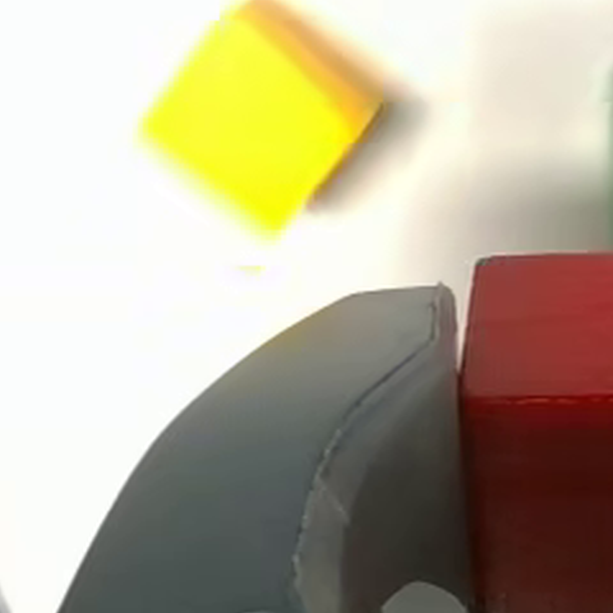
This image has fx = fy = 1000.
1. Planning a pinch grasp on the yellow cube: how wide is it?
0.040 metres
